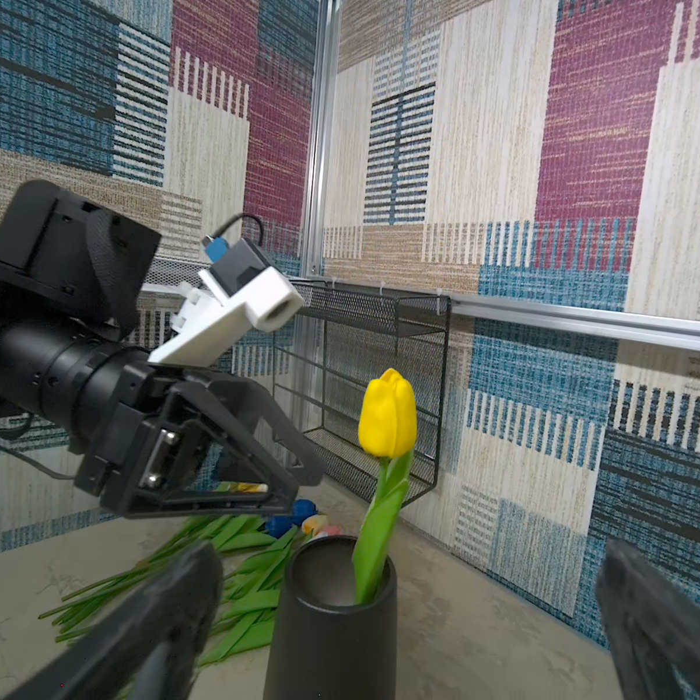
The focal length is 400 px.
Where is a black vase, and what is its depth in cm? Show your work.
Location: (331, 660)
Endpoints: (276, 617), (396, 617)
Span in the image = 396 - 276 = 120 px
True span ≈ 6.9 cm
Depth = focal length × true span / span in the image = 400 × 6.9 / 120 = 23.0 cm
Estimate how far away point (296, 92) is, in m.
0.82
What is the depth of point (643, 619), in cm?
7.6
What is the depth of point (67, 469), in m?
0.63
